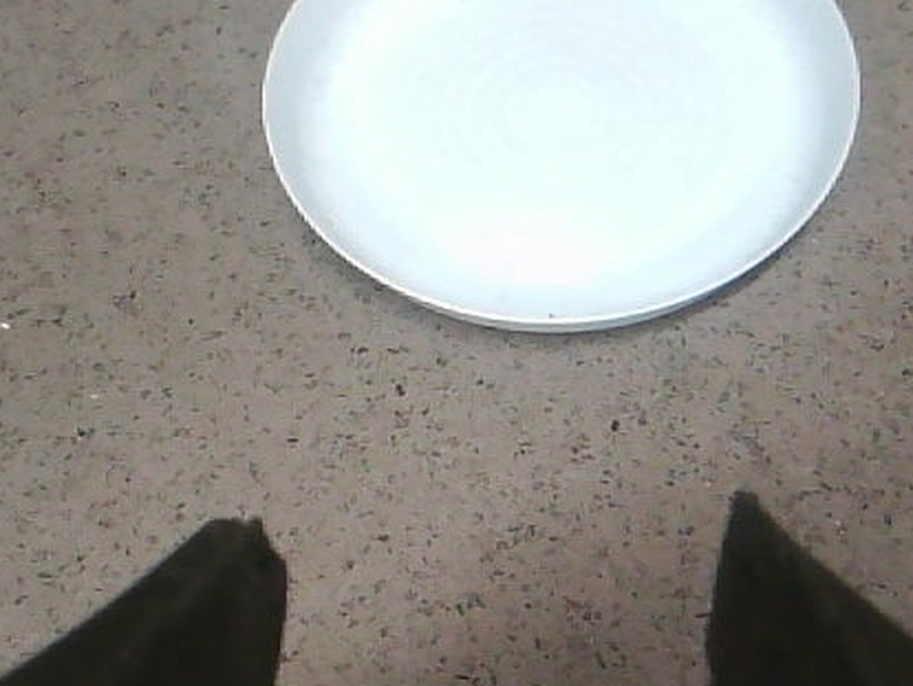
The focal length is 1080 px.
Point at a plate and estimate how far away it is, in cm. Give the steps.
Location: (563, 98)
Endpoints: (263, 102), (856, 102)
Size in pixels = 856 − 263 = 593 px
Real size ≈ 18.2 cm
Depth = focal length × real size / size in pixels = 1080 × 18.2 / 593 = 33.1 cm
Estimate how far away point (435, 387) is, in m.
0.309
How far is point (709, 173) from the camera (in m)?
0.336
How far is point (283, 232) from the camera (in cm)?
33.9
